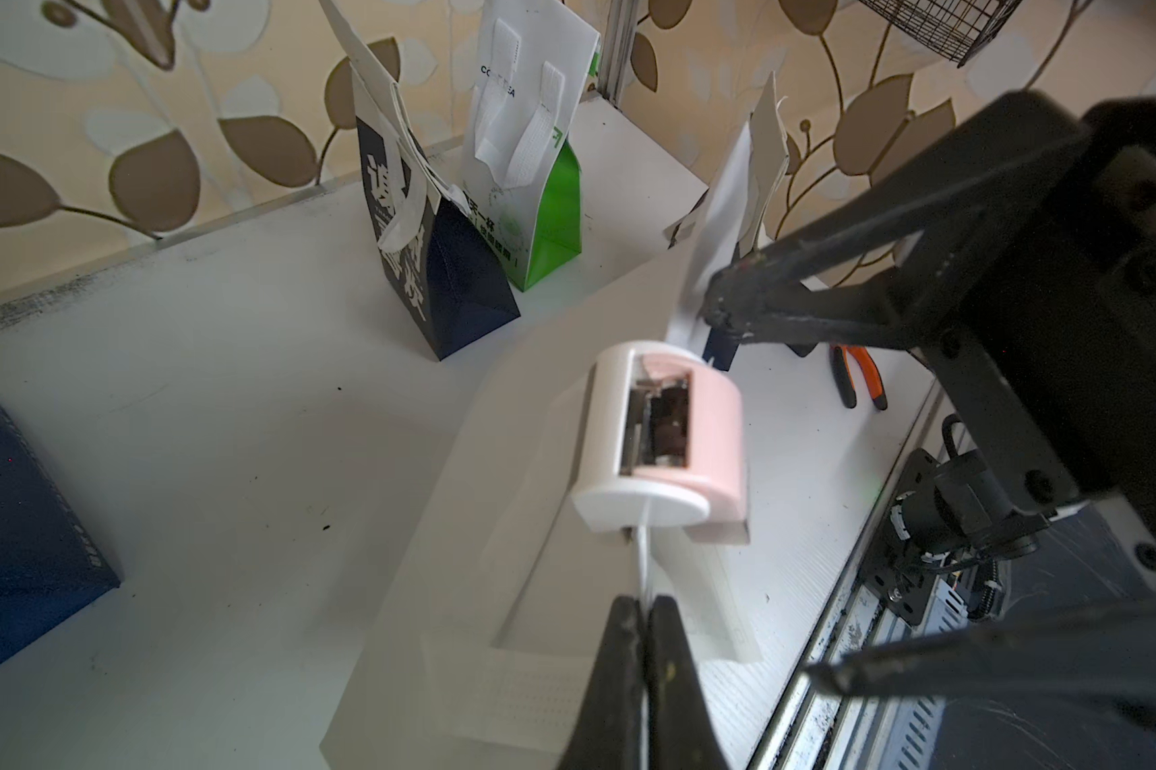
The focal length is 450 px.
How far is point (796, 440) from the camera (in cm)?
52.9
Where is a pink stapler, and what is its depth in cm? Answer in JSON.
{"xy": [662, 462], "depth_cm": 10.6}
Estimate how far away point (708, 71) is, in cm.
72.5
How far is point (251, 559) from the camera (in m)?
0.344
